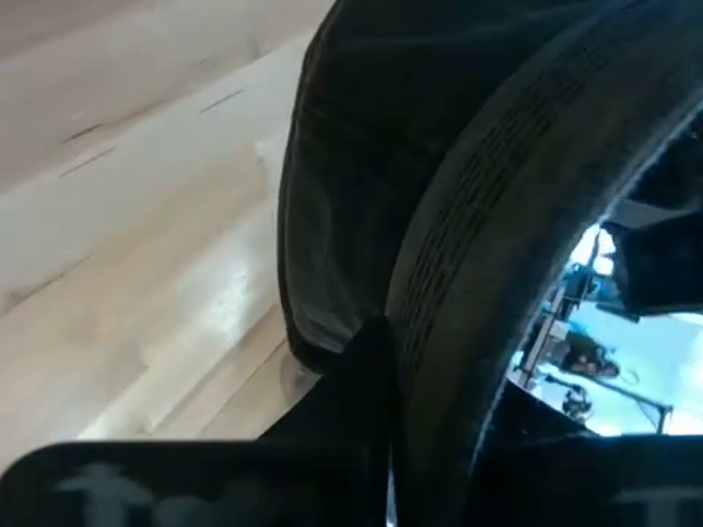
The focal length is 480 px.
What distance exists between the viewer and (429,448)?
71mm

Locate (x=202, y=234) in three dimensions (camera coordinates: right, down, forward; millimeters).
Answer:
(-89, -17, 287)

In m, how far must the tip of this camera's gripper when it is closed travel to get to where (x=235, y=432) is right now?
0.320

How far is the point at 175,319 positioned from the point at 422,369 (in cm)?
24.5

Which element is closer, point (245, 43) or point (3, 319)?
point (3, 319)

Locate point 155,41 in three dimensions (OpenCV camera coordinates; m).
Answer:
(-0.090, -0.102, 0.220)

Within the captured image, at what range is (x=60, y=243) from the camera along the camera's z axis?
21.4 cm

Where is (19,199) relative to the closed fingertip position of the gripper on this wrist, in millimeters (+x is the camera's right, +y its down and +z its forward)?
(-146, -44, 84)

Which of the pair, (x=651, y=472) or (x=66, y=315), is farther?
(x=66, y=315)

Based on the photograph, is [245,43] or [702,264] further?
[245,43]

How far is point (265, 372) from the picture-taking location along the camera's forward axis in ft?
1.306

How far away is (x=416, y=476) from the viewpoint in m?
0.074

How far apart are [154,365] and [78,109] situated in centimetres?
15.2

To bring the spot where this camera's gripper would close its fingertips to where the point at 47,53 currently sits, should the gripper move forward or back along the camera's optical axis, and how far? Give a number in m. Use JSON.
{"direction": "forward", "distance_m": 0.075}

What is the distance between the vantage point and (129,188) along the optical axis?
0.234 m

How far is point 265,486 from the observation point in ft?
0.116

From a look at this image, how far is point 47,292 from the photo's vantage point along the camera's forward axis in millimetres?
216

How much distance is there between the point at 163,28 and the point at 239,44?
5.0 cm

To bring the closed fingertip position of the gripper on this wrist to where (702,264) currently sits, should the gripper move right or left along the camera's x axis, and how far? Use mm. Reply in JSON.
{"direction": "right", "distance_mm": 140}

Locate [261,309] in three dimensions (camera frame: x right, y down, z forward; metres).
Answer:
(-0.068, 0.035, 0.362)

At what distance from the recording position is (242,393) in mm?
378

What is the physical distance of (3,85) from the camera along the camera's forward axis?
0.176 m

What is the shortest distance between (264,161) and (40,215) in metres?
0.141

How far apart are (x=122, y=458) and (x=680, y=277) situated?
238 millimetres

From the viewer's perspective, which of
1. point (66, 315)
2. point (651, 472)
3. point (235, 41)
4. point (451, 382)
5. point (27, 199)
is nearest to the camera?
point (651, 472)

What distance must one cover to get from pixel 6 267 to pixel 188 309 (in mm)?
110

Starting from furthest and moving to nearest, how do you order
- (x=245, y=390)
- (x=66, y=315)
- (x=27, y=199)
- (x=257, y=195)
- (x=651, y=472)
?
1. (x=245, y=390)
2. (x=257, y=195)
3. (x=66, y=315)
4. (x=27, y=199)
5. (x=651, y=472)
